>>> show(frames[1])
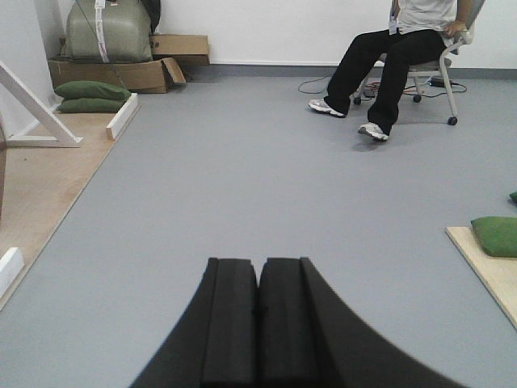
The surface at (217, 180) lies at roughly 2.0m from the camera.
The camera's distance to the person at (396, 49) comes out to 2.5m.
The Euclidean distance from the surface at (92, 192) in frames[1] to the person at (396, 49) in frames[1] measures 1.9m.
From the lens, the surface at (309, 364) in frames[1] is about 0.1m away.
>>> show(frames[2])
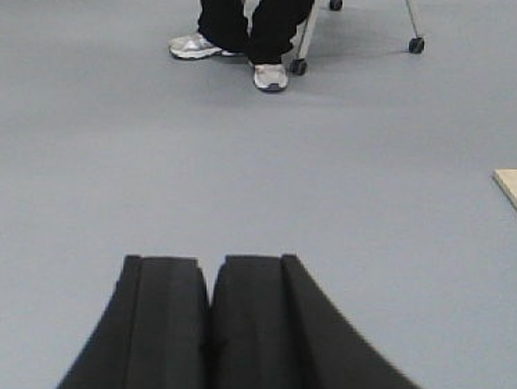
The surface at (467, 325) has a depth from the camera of 1.4m.
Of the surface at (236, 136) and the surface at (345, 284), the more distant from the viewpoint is the surface at (236, 136).
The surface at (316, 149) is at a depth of 2.0m.
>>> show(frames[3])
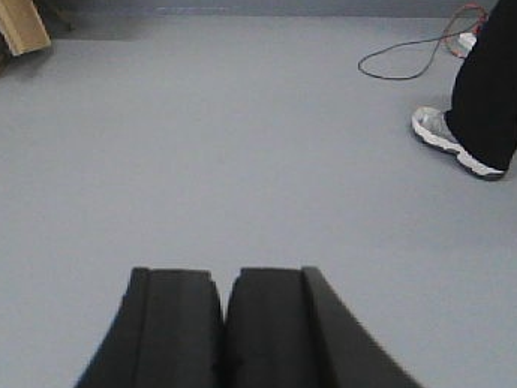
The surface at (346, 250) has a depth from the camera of 1.6m.
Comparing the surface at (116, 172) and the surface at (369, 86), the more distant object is the surface at (369, 86).
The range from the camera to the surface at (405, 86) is 2.3m.
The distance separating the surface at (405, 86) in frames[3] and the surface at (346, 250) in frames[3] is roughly 0.8m.
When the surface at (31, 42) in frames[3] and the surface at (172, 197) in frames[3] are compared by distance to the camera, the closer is the surface at (172, 197) in frames[3].
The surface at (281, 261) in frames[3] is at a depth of 1.5m.
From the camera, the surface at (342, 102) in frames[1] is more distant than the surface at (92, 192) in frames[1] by 1.0m.
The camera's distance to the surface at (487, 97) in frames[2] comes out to 2.3m.
